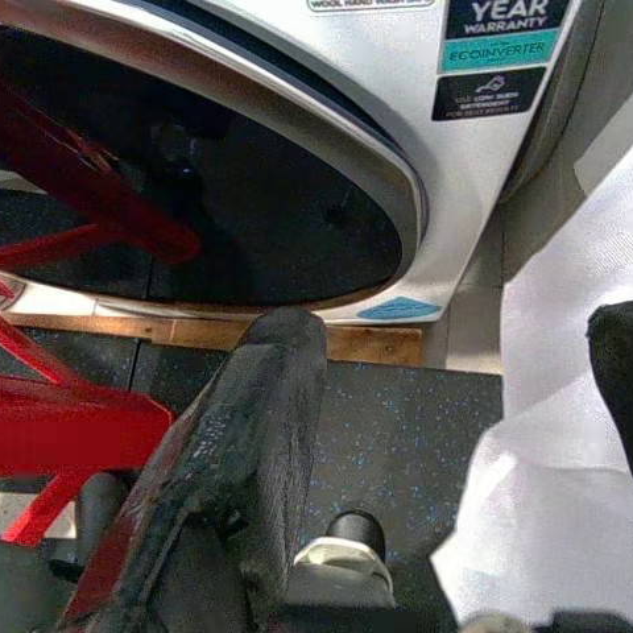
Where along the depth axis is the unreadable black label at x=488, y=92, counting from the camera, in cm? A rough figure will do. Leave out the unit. 23
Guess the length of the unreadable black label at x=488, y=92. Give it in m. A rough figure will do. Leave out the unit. 0.05
